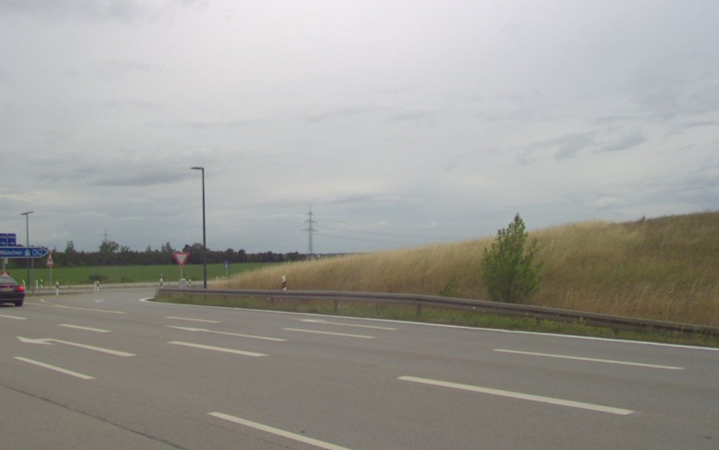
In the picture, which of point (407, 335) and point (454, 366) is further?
point (407, 335)

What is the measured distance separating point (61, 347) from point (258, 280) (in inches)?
1010

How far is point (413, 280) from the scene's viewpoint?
2666 cm

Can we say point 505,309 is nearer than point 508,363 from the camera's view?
No

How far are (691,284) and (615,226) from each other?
17.3 m

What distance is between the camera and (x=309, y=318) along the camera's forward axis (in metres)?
20.6

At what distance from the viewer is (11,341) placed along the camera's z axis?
12.9 meters

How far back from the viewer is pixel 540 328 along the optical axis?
51.5ft

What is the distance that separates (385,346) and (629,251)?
19415 mm

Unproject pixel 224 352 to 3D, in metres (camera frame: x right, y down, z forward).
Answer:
(-2.50, 2.29, 11.03)

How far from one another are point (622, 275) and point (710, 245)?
26.2 ft

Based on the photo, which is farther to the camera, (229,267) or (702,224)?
(229,267)

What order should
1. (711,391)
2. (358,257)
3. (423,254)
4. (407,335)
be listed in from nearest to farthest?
1. (711,391)
2. (407,335)
3. (423,254)
4. (358,257)

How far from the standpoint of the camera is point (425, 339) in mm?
13814

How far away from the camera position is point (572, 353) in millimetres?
11576

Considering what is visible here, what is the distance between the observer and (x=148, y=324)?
1730 centimetres

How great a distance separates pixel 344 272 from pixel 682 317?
55.0 feet

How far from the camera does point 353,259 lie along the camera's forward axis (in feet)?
112

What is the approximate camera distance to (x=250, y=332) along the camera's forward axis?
15.2m

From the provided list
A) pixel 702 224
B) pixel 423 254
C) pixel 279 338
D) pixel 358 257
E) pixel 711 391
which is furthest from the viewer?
pixel 702 224

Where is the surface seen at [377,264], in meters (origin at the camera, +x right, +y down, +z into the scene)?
(0.82, 1.92, 30.69)

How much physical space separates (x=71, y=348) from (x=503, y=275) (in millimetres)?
13120

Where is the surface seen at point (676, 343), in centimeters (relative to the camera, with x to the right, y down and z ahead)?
(641, 238, 1323)
